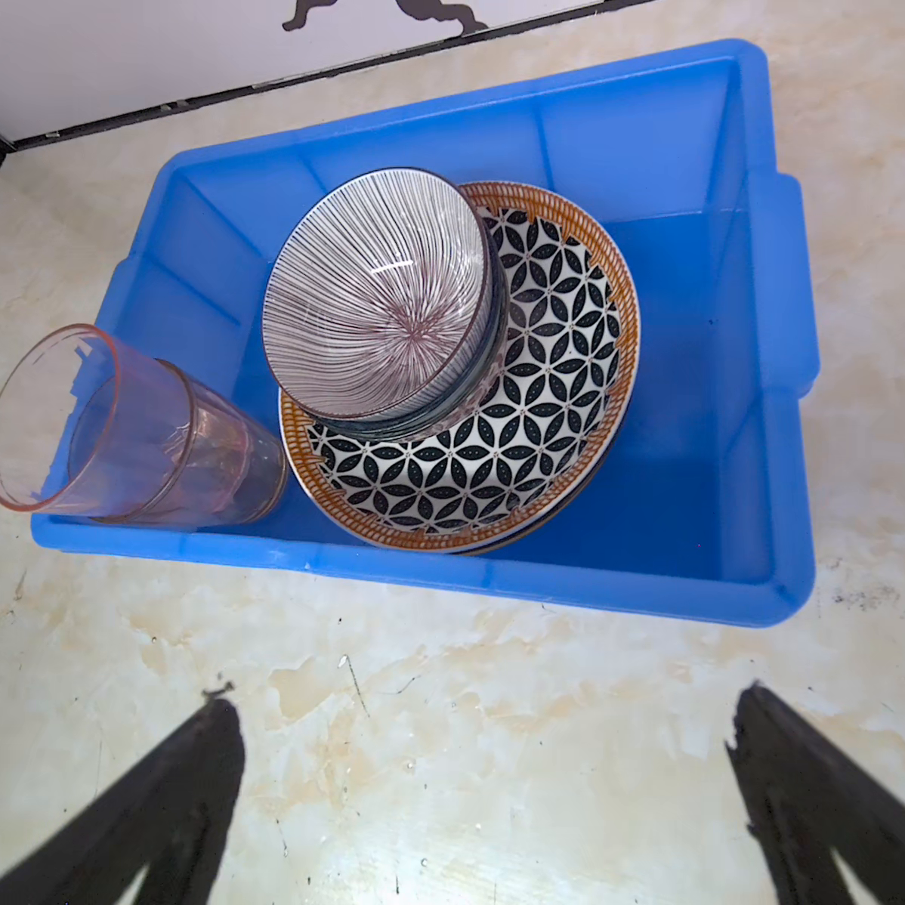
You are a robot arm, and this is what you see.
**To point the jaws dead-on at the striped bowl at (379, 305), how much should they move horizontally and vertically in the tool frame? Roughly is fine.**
Left 5cm / up 2cm

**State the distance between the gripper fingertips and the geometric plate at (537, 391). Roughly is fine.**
20cm

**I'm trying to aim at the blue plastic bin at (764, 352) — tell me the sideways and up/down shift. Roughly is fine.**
Right 10cm / up 3cm

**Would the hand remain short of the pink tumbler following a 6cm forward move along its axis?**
Yep

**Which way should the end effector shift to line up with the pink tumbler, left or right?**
Left

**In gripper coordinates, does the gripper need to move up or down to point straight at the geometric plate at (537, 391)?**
Down

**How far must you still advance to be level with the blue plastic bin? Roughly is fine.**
12cm

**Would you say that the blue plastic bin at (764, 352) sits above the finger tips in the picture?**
Yep

